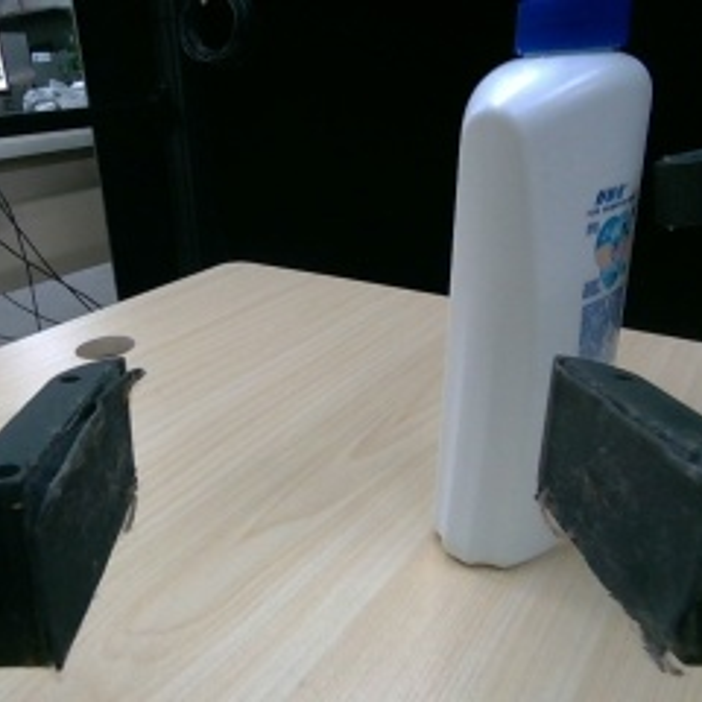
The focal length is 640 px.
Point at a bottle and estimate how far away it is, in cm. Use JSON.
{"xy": [557, 118], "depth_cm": 21.0}
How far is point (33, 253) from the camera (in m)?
1.772
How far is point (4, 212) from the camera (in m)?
1.659
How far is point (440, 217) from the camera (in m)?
1.254
